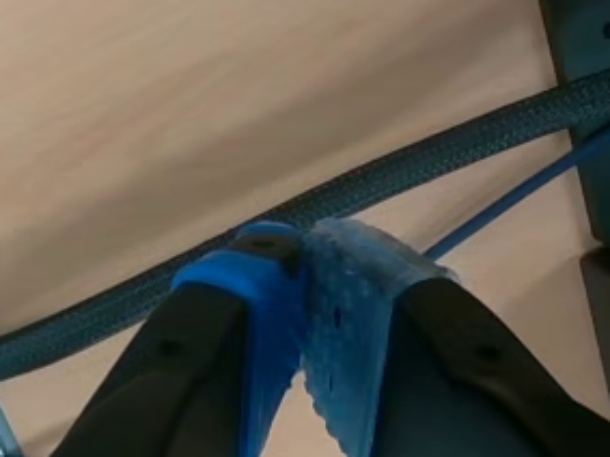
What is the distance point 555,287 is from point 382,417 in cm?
25.3

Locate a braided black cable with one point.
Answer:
(479,147)

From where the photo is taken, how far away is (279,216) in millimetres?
289

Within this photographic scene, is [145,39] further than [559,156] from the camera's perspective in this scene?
No

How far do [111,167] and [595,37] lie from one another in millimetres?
180

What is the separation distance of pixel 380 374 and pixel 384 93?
0.703ft

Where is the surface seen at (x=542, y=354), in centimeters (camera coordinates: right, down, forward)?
(9.5, 5.1, 35.4)

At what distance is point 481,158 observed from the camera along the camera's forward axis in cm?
29.6

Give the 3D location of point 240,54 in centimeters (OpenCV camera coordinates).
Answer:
(-2.3, -6.1, 29.5)

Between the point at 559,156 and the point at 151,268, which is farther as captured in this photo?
the point at 559,156

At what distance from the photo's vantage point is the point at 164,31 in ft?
0.945

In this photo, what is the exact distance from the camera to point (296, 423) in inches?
13.43

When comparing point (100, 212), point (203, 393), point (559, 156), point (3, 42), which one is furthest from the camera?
point (559, 156)

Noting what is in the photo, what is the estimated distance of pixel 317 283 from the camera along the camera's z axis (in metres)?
0.122

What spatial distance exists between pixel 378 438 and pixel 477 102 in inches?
8.92

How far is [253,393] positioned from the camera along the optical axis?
0.359 feet

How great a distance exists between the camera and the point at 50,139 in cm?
29.0

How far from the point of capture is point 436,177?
323mm
